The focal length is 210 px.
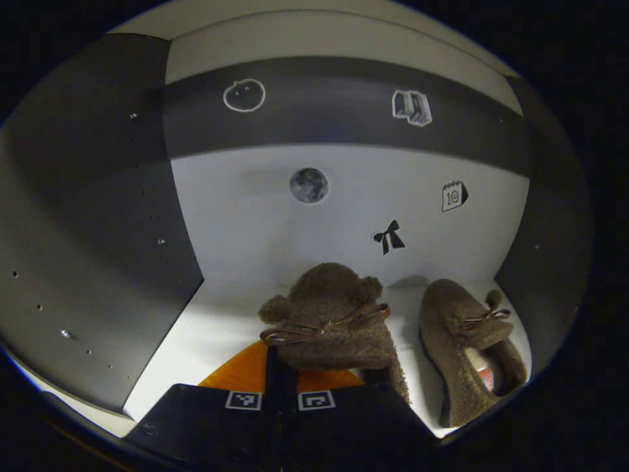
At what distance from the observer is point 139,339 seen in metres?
0.13

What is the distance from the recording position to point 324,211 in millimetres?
214

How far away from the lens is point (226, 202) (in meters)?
0.21

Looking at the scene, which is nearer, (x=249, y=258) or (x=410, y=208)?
(x=410, y=208)

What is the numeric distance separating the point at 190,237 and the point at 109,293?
5.59 inches

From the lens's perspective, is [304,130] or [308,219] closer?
[304,130]

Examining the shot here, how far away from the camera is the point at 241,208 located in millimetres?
213

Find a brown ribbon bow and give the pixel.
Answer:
[330, 324]

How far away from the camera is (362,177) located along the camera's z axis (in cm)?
19.5

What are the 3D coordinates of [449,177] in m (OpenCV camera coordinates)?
(0.151, -0.071, 0.188)

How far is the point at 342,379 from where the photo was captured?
85 millimetres

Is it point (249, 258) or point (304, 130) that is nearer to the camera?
point (304, 130)

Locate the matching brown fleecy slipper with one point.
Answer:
(468, 341)

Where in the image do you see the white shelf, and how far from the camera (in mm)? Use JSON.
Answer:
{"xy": [219, 328], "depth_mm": 202}

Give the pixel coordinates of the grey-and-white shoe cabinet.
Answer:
(84,262)

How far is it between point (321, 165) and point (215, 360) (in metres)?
0.25

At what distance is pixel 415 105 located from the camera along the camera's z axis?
0.486ft

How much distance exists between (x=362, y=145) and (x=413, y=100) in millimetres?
81

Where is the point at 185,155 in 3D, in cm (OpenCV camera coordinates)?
(-13.4, -9.9, 17.7)

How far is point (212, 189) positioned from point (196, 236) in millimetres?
77

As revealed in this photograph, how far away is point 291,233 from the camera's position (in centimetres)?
22.8
